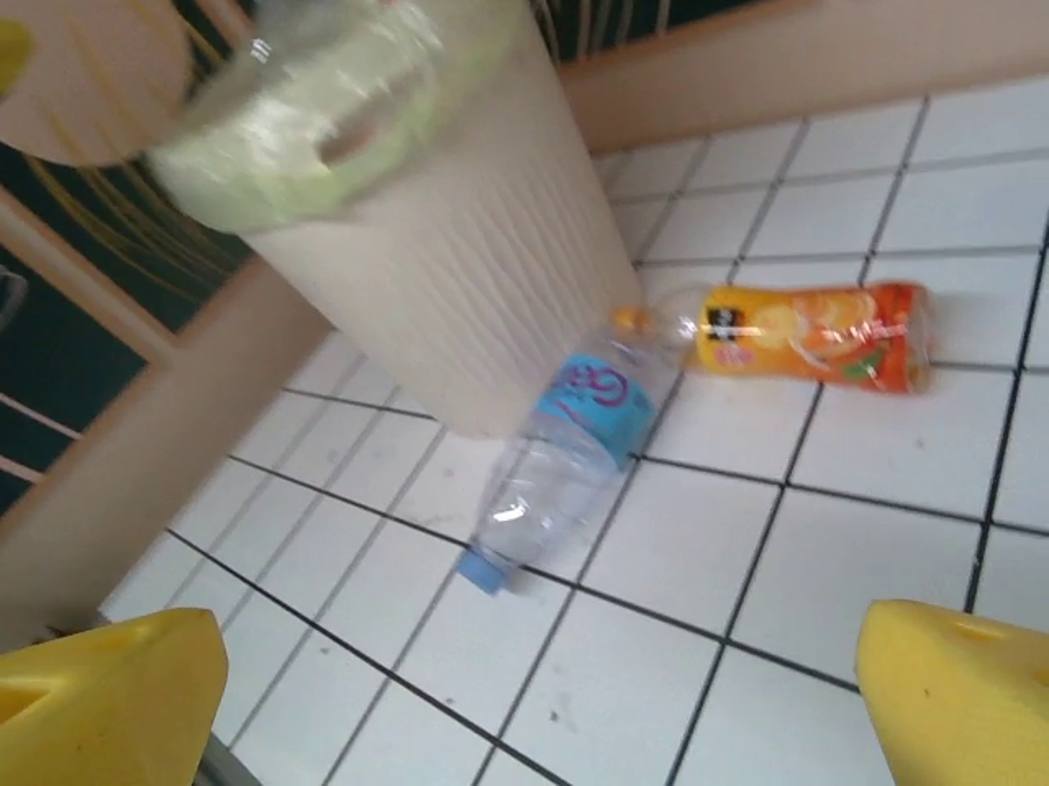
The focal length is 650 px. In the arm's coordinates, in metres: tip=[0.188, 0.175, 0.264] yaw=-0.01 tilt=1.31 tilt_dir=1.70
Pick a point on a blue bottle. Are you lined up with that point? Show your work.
Blue bottle: pixel (567, 446)
Going straight down, the gripper lands: below the picture
Offset right in the picture ≈ -0.079 m
Offset up in the picture ≈ 0.233 m
Picture right, in the arm's axes = (cos(yaw), sin(yaw)) = (cos(-0.01), sin(-0.01)) = (1.000, -0.010)
Picture up, in the arm's axes = (-sin(yaw), cos(yaw)) = (0.010, 1.000)
Move = offset right × picture right + offset up × picture up = -0.079 × (1.000, -0.010) + 0.233 × (0.010, 1.000) = (-0.077, 0.234) m
Target = tip + move = (0.188, 0.175) + (-0.077, 0.234) = (0.111, 0.409) m
Distance to move = √((-0.077)² + 0.234²) = 0.246 m
Lined up (within 0.02 m)? 0.246 ≥ 0.02, so no
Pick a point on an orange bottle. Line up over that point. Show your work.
Orange bottle: pixel (815, 333)
Going straight down, the gripper lands: below the picture
Offset right in the picture ≈ 0.079 m
Offset up in the picture ≈ 0.253 m
Picture right, in the arm's axes = (cos(yaw), sin(yaw)) = (cos(-0.01), sin(-0.01)) = (1.000, -0.010)
Picture up, in the arm's axes = (-sin(yaw), cos(yaw)) = (0.010, 1.000)
Move = offset right × picture right + offset up × picture up = 0.079 × (1.000, -0.010) + 0.253 × (0.010, 1.000) = (0.082, 0.252) m
Target = tip + move = (0.188, 0.175) + (0.082, 0.252) = (0.270, 0.427) m
Distance to move = √(0.082² + 0.252²) = 0.265 m
Already lined up (within 0.02 m)? 0.265 ≥ 0.02, so no
